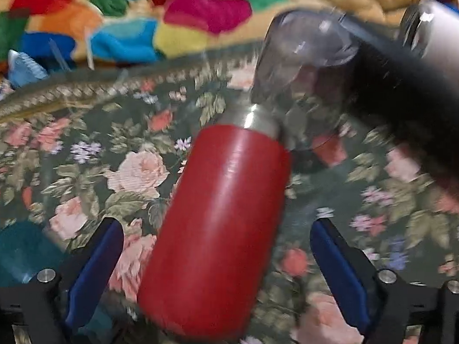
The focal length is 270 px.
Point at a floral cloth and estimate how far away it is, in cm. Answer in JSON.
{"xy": [77, 149], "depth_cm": 21.6}
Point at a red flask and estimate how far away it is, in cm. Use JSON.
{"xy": [211, 251], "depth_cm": 11.5}
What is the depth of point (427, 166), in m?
0.178
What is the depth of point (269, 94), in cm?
16.7
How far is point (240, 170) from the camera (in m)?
0.132
